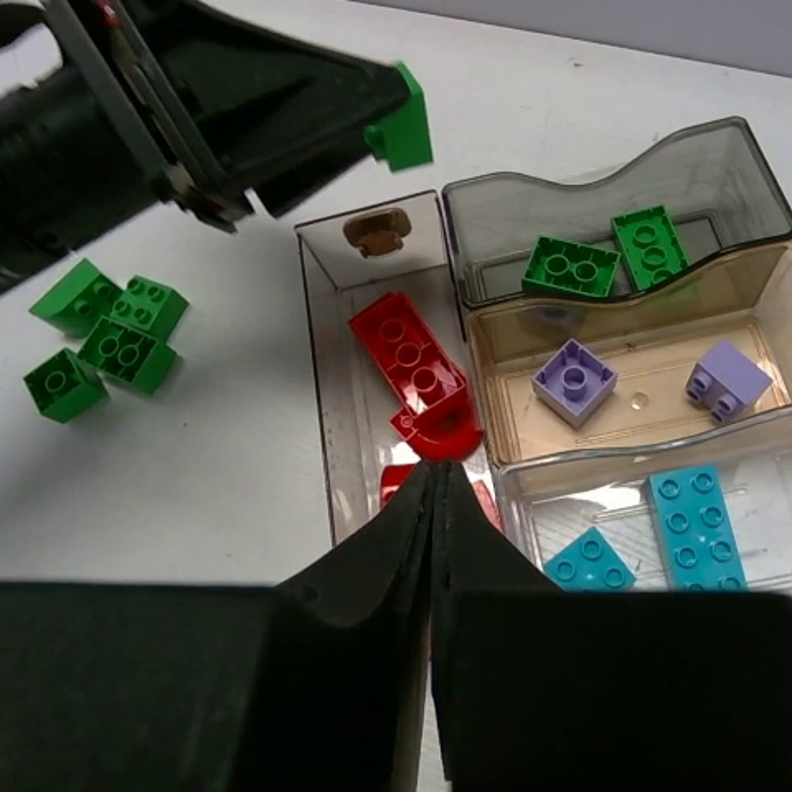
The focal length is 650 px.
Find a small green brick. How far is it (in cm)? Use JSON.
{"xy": [65, 388], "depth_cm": 38.6}
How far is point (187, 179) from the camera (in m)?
0.231
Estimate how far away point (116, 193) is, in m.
0.248
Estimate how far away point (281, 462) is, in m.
0.370
